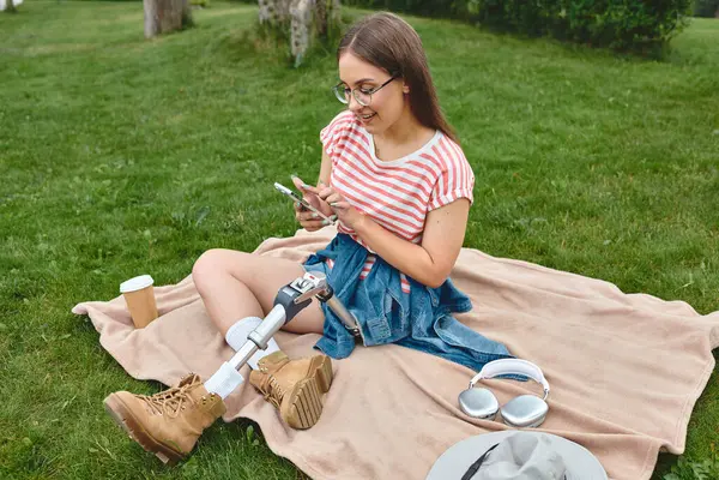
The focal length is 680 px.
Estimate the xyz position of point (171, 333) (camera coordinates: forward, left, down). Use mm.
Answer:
(3330, 920, 455)

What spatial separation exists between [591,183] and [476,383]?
288 centimetres

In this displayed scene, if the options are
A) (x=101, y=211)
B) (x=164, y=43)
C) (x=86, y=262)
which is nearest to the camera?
(x=86, y=262)

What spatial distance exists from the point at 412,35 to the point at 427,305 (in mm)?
1142

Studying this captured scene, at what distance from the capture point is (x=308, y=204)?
280 cm

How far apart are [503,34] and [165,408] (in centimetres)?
991

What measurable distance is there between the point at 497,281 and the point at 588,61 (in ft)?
21.6

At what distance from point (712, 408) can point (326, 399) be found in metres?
1.57

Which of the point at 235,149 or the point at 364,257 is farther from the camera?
the point at 235,149

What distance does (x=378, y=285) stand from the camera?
2900mm

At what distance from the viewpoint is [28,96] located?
937 centimetres

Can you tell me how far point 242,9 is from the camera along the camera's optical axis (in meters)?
19.1

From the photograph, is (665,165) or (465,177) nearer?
(465,177)

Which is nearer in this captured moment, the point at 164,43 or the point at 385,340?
the point at 385,340

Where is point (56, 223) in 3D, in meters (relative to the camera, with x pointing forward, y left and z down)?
(4.91, 2.19, -0.12)

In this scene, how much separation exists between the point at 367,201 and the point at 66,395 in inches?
62.2

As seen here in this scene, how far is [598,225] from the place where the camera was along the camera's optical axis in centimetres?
448

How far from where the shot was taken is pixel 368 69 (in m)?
2.54

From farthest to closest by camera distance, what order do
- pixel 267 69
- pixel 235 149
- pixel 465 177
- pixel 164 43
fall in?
pixel 164 43 > pixel 267 69 > pixel 235 149 > pixel 465 177

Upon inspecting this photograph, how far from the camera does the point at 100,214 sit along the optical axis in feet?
16.6

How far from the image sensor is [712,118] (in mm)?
6566

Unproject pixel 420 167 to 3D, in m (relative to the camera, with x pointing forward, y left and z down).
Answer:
(2.77, -0.25, -0.30)

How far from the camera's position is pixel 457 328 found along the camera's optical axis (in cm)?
312
